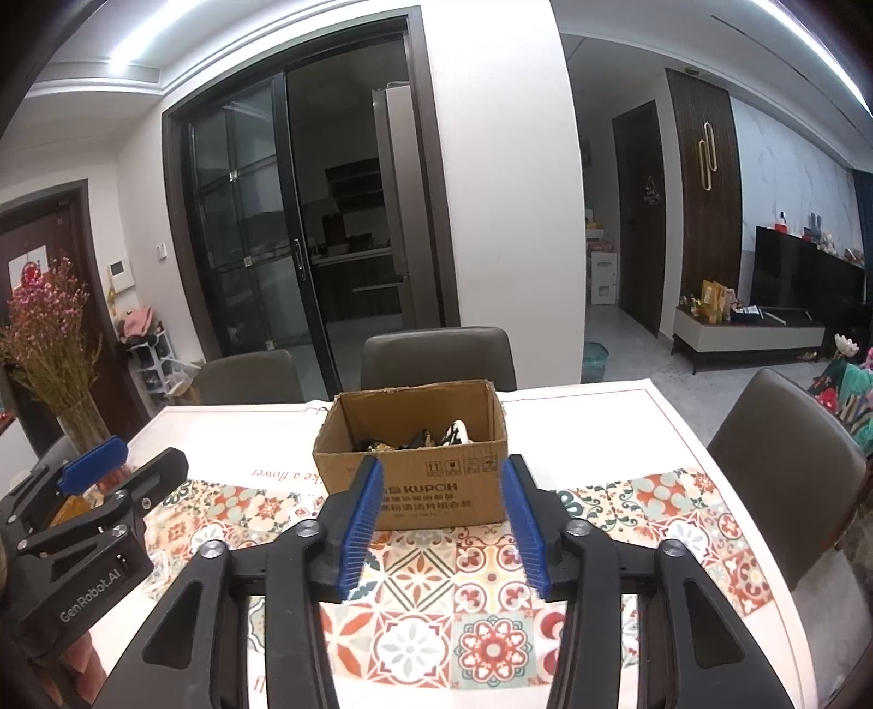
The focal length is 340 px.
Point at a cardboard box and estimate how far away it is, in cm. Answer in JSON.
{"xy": [443, 486], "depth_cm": 38.6}
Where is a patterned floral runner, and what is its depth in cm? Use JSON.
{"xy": [441, 611], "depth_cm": 32.1}
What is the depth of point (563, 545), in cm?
7.5
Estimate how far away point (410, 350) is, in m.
0.81
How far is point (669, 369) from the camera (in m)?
2.05
